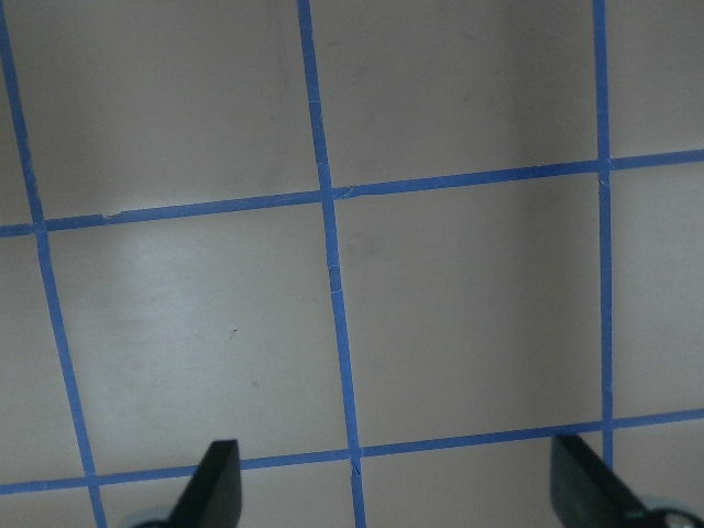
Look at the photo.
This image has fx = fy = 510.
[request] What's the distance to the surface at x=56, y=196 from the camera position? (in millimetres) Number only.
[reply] 434
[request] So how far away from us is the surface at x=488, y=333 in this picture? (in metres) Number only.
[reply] 0.464
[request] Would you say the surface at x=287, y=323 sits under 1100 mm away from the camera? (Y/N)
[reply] Y
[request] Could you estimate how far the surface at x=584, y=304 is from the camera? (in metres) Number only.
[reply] 0.461
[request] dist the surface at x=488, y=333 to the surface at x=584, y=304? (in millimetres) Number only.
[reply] 90
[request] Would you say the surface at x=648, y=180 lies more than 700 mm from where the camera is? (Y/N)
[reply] N
